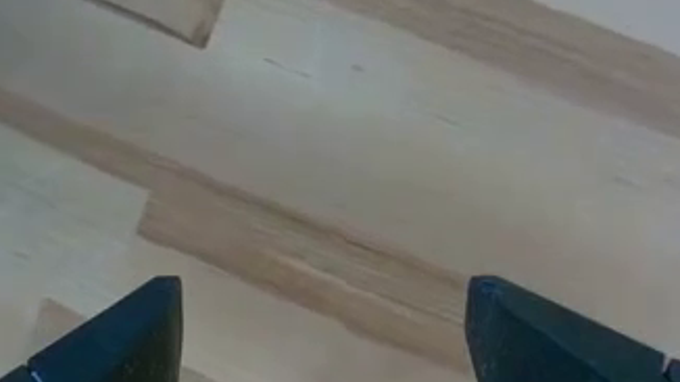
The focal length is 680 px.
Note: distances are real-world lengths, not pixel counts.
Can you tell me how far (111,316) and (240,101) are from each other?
0.11 meters

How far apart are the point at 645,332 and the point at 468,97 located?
7.6cm

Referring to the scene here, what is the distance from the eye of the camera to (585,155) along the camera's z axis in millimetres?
181

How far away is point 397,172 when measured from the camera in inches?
7.33

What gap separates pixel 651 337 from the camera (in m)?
0.18

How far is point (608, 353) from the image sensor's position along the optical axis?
3.12 inches

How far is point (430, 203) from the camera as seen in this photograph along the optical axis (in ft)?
0.61

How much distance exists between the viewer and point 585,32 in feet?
0.58

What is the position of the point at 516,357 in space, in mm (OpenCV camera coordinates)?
(23, 22, 91)

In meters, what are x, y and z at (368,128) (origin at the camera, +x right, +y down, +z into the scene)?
(0.007, -0.017, 0.186)

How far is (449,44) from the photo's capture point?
18.2 cm

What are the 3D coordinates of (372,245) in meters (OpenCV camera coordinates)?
(0.008, 0.015, 0.188)

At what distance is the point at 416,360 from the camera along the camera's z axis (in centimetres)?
19.0

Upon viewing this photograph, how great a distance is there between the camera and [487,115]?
0.599 ft

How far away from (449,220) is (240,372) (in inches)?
2.91

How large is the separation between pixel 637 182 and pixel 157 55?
133 millimetres

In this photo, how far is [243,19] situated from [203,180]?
4.6 cm

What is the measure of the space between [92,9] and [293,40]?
0.06 m
